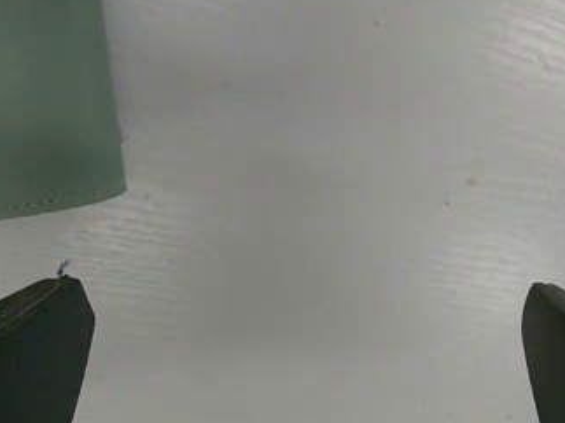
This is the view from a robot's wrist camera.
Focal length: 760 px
How far into the scene is the point at column 319, row 278, counting from the camera?
268mm
Estimate the true distance between the point at column 23, row 305 and the point at column 167, row 74.
120mm
What's the as-the-crow-flies distance from the point at column 60, row 90 to the point at column 562, row 228?
190mm
Give me the range from the camera to the point at column 20, row 229.
236mm
Report the depth value at the point at column 60, row 90.
211mm
If I'm looking through this camera, how far away is the point at column 23, row 305?
127mm
How far is the point at column 20, row 229 to the point at column 299, row 194?
89mm
What's nearer the camera in this picture, the point at column 562, row 228 or the point at column 167, row 74?
the point at column 167, row 74
